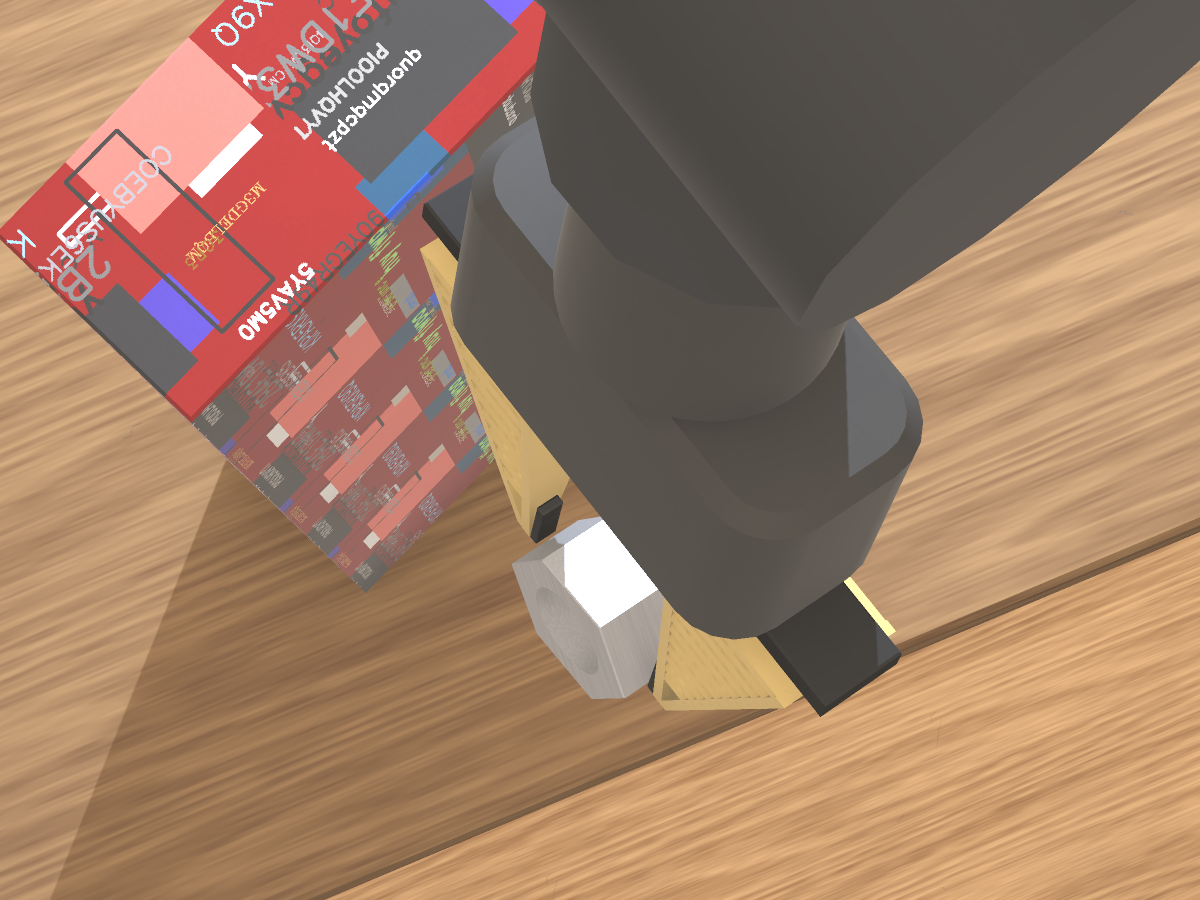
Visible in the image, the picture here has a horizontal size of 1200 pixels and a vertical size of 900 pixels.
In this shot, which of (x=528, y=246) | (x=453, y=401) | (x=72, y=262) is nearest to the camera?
(x=528, y=246)

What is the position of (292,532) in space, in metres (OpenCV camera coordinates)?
(-0.091, 0.024, 1.069)

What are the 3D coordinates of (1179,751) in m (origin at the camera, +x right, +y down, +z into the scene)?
(0.311, 0.162, 1.944)

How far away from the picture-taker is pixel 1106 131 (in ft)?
1.656

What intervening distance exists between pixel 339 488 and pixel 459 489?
0.142m

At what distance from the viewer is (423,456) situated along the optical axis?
977 mm

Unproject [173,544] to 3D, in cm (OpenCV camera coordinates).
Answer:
(-12.6, 2.8, 107.0)

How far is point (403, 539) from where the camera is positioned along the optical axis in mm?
1048

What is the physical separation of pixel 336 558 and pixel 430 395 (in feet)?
0.271

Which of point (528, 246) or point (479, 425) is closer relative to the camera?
point (528, 246)

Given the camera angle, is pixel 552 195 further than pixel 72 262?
No

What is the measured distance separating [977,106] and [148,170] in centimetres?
35.4

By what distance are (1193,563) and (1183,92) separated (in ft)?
2.986

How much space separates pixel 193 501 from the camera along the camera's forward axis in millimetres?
1072

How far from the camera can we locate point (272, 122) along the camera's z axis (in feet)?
2.482

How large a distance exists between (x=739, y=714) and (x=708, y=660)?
40.0 centimetres

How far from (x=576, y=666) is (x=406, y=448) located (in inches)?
9.15

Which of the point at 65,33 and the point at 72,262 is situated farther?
the point at 65,33

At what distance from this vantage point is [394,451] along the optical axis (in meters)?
0.941

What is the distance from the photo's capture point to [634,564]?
71.0 cm

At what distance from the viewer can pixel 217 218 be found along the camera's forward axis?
2.473 ft

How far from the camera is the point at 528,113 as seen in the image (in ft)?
2.560

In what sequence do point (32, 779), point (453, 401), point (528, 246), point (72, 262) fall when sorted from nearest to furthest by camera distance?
point (528, 246)
point (72, 262)
point (453, 401)
point (32, 779)
